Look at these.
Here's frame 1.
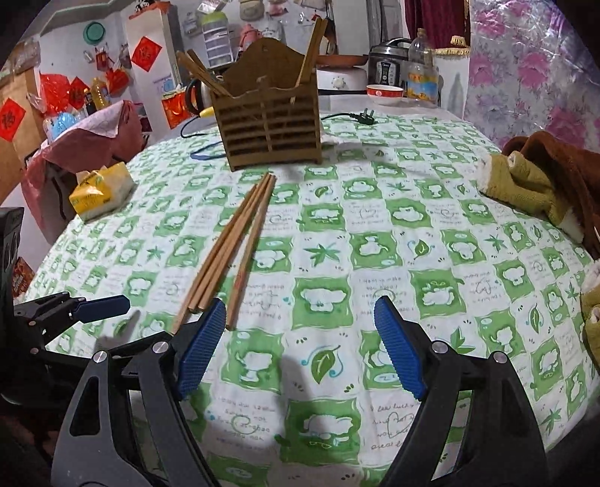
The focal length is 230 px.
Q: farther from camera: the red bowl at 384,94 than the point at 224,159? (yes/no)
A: Yes
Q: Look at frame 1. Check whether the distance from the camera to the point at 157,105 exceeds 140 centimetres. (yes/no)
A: Yes
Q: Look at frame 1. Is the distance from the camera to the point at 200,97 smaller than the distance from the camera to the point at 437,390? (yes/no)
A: No
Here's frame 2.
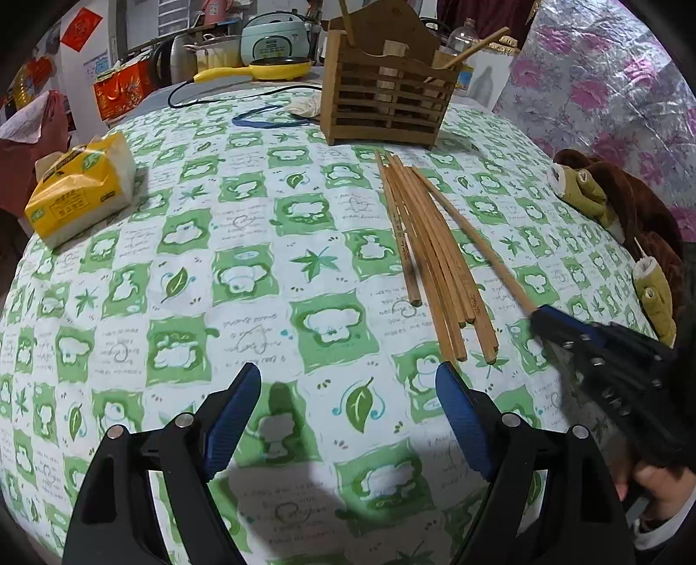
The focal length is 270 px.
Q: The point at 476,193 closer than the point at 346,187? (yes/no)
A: No
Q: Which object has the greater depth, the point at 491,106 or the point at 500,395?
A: The point at 491,106
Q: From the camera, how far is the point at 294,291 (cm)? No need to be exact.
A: 16 centimetres
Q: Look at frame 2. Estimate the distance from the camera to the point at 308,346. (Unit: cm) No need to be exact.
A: 15 centimetres
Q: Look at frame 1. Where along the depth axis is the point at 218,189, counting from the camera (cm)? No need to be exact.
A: 30 centimetres
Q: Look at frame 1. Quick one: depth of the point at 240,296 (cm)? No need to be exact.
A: 18 centimetres
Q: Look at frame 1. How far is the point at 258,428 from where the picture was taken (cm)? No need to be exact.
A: 10 centimetres
